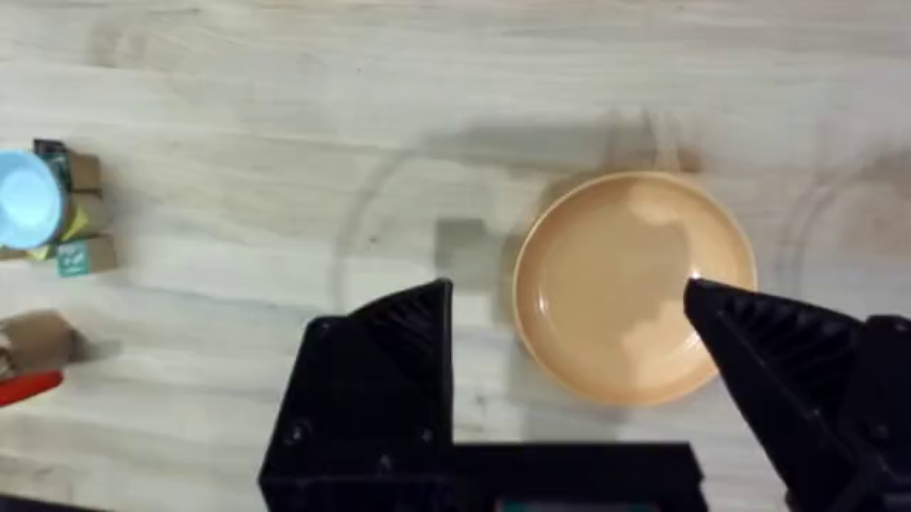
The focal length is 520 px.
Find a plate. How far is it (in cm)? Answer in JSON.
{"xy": [632, 283], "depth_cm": 41.3}
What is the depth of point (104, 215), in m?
0.463
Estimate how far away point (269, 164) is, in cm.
44.2
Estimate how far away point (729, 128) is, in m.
0.395
